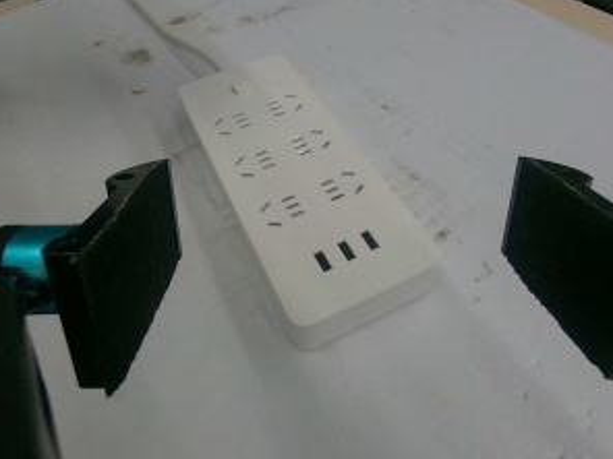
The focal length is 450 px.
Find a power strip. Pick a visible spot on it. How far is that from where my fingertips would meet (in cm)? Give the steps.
Where the fingertips would meet: at (341, 236), depth: about 11.2 cm
Power strip: at (344, 249), depth: about 23.7 cm
Forward = object depth - fingertip depth = 23.7 - 11.2 = 12.5 cm
Right of the fingertips: about 1.2 cm
Down from the fingertips: about 1.4 cm
Total distance = sqrt(forward^2 + right^2 + down^2) = sqrt(12.5^2 + 1.2^2 + 1.4^2) = 12.6 cm
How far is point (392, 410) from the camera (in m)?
0.214
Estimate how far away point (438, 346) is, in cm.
23.2
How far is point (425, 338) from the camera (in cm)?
23.5
